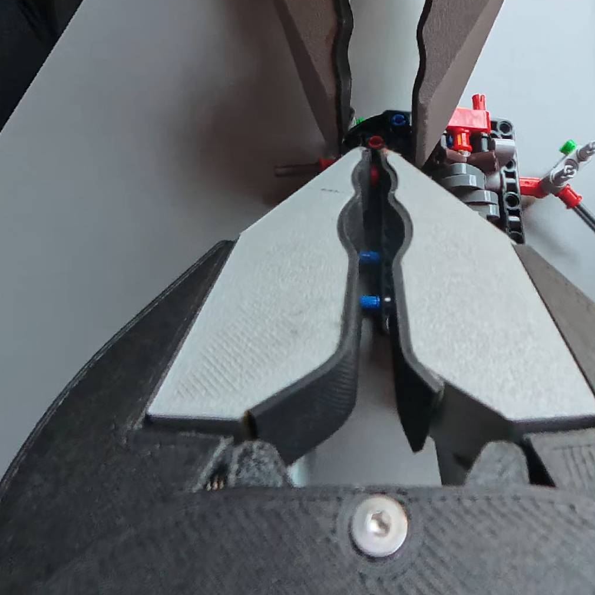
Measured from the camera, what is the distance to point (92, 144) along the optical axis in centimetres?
17.9

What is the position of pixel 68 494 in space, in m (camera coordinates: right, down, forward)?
(-0.025, 0.021, 0.067)

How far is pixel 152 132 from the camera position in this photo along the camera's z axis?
18.1cm

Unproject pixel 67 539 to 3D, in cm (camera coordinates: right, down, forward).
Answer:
(-2.4, 2.4, 6.4)

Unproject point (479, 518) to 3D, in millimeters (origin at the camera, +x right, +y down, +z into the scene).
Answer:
(20, 22, 54)

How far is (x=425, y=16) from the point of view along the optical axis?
11.9cm

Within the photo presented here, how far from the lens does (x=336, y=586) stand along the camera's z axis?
52 millimetres

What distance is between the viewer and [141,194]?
17.8 centimetres

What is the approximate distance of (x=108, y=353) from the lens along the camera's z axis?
82 mm

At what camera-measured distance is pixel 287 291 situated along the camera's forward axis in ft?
0.286

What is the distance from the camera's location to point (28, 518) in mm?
66

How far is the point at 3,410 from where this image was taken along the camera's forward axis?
0.548 ft
